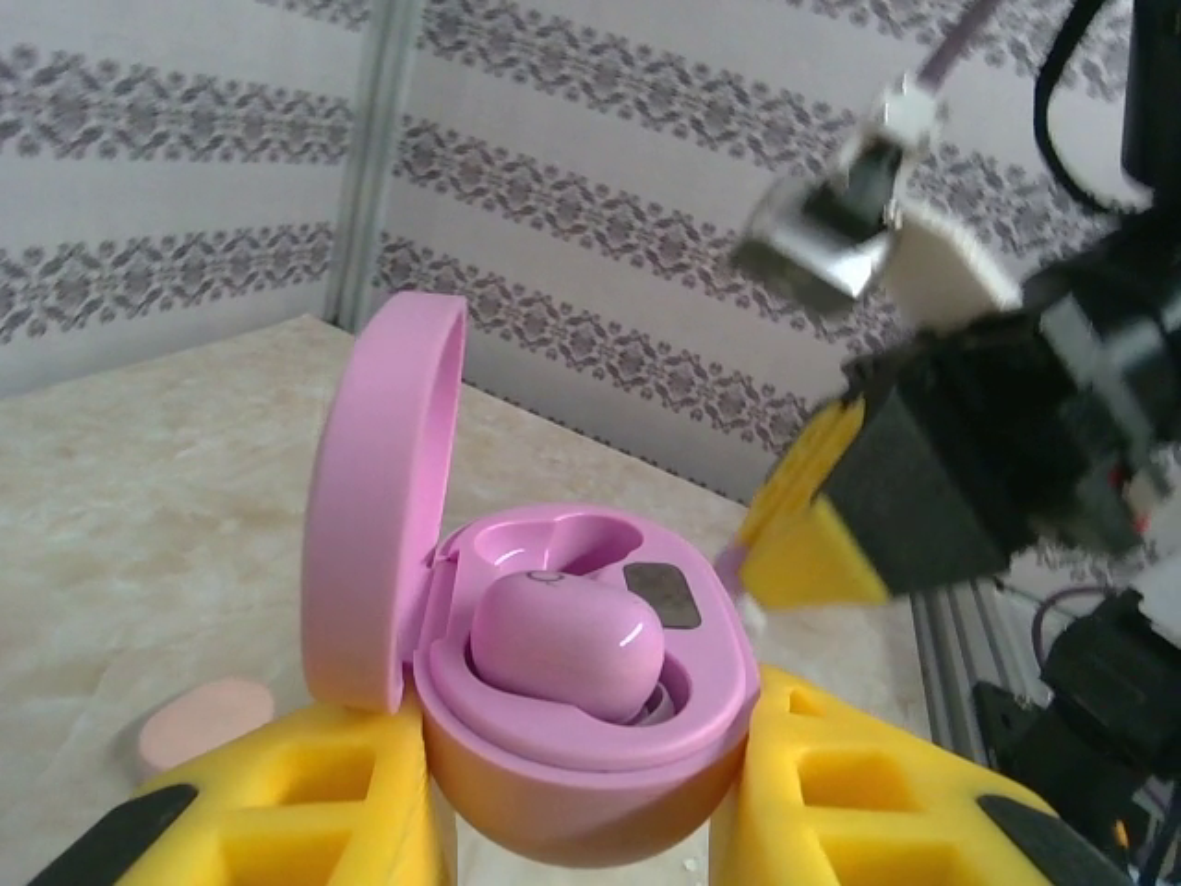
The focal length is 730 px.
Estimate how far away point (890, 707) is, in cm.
52.1
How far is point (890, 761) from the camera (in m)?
0.068
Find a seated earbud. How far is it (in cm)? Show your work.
Position in the image: (576, 641)
Endpoints: (474, 614), (660, 667)
Size in pixels = √((660 - 474)² + (667 - 614)²) = 193 px
Physical size ≈ 2.1 cm
Distance from the camera = focal length · physical size / size in pixels = 730 · 2.1 / 193 = 7.9 cm
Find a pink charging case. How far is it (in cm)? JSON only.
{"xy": [572, 789], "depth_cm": 6.7}
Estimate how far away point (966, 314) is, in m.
0.209
